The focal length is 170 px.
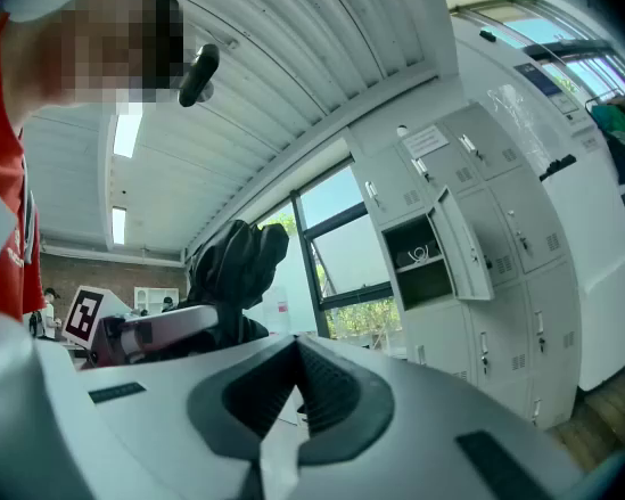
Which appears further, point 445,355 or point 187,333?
point 445,355

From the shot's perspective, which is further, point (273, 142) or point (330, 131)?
point (273, 142)

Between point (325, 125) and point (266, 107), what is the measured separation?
647mm

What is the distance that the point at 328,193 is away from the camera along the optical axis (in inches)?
81.87

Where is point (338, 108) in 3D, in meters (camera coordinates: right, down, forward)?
(0.311, -1.540, 1.572)

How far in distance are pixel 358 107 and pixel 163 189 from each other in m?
2.770

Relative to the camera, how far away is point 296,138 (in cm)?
187.6

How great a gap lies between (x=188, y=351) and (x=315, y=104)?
2.148m

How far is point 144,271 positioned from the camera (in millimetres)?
3045

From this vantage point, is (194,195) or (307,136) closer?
(307,136)

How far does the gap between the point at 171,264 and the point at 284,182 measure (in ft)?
11.999

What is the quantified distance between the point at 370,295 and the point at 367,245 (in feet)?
1.670

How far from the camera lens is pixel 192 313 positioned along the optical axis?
0.123 m

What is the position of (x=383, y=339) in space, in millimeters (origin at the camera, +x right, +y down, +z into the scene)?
(749, 936, 1634)

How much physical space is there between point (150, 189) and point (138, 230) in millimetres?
1452

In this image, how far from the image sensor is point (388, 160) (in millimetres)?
881

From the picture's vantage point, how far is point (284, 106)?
1.455 m

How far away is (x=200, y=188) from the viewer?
219.7 cm

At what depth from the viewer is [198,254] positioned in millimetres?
174

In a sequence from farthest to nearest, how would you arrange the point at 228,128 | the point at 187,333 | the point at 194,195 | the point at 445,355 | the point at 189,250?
1. the point at 189,250
2. the point at 194,195
3. the point at 228,128
4. the point at 445,355
5. the point at 187,333

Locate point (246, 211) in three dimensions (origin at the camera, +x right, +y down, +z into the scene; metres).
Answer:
(-1.033, -0.613, 2.547)

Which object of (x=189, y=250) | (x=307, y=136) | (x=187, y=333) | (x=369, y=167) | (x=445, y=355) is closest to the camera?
(x=187, y=333)

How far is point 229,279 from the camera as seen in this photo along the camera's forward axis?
0.163m
